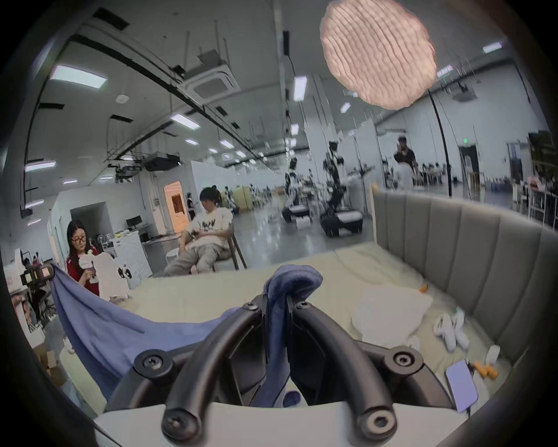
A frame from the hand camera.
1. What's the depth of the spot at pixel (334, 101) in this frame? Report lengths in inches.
Depth: 227.1 in.
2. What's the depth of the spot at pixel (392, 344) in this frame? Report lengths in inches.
Depth: 12.6 in.
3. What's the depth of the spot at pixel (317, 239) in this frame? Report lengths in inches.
Depth: 108.2 in.
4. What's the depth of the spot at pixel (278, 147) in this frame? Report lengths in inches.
Depth: 307.1 in.
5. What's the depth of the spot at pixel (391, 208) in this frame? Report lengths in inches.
Depth: 30.0 in.
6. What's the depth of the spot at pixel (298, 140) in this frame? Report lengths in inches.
Depth: 274.3 in.
